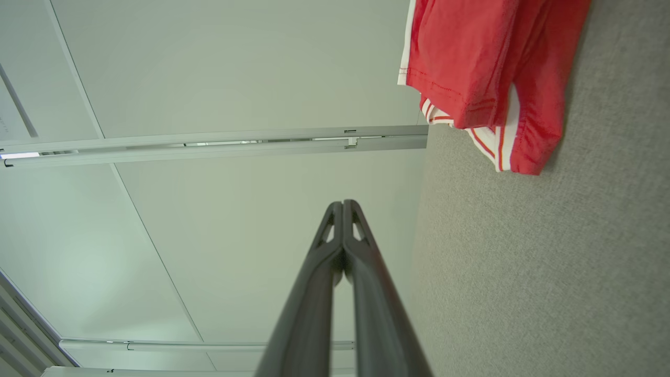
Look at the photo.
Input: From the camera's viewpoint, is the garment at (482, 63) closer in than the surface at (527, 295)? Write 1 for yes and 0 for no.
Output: 1
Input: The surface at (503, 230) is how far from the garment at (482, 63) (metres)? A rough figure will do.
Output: about 0.12 metres
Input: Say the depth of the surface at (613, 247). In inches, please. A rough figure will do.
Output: about 4 inches
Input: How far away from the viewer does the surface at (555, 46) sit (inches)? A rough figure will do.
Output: about 4 inches
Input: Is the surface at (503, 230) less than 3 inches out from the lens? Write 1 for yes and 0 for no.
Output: 0
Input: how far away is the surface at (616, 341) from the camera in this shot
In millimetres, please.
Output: about 112 millimetres
